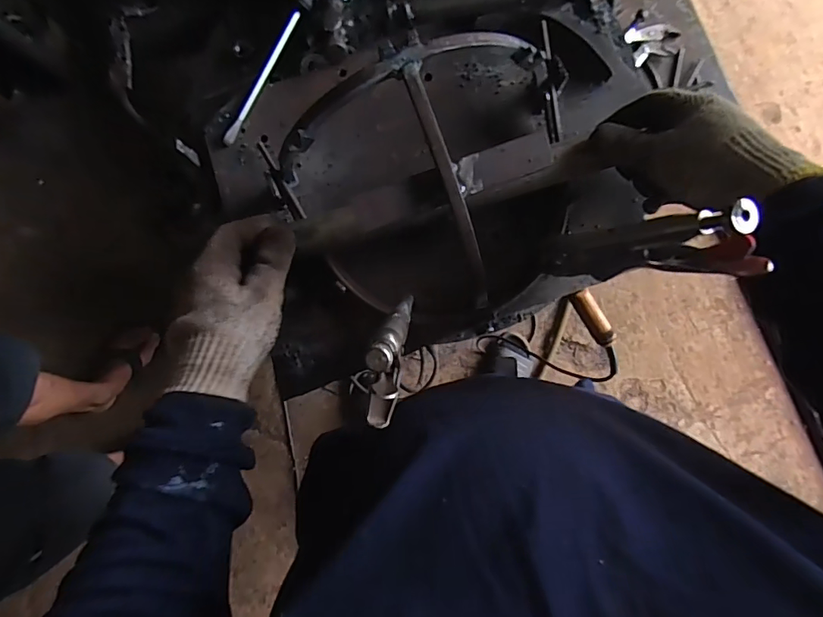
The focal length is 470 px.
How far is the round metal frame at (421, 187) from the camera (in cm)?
36.6
